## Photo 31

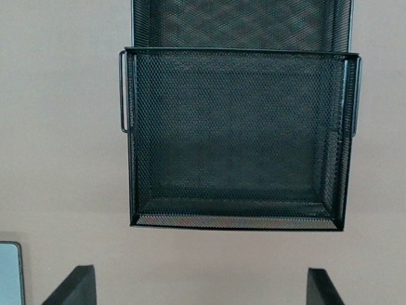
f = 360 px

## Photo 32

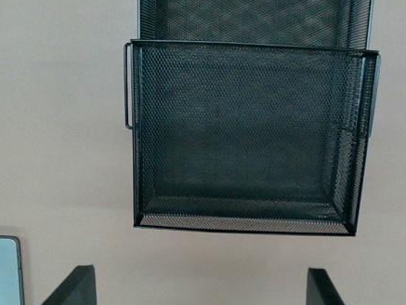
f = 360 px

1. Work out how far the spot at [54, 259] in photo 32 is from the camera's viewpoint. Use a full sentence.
The scene depth at the spot at [54, 259] in photo 32 is 592 mm.
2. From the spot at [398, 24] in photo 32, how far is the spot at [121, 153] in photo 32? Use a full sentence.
Measured point to point, the spot at [398, 24] in photo 32 and the spot at [121, 153] in photo 32 are 435 mm apart.
